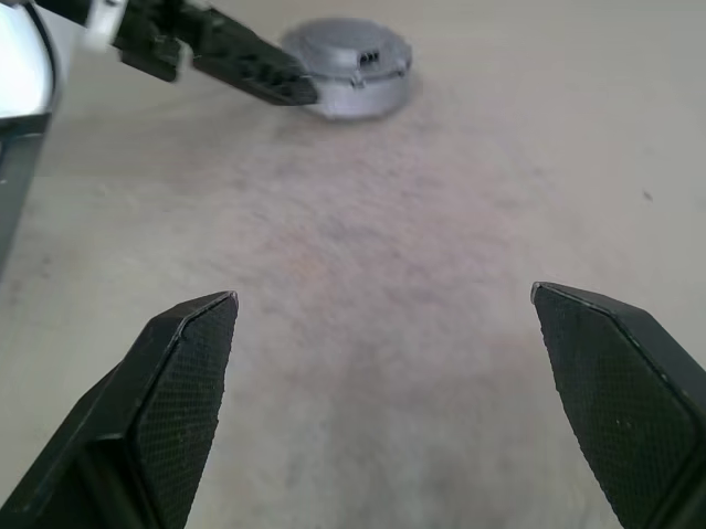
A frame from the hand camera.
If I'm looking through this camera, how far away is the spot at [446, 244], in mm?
About 244 mm.
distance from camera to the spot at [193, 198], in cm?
26.7 cm or so.
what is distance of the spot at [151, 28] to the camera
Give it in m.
Depth: 0.228 m.
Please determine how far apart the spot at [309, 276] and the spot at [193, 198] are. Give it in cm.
approx 9.7 cm
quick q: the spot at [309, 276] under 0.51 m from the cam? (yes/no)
yes
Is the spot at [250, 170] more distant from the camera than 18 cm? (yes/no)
yes
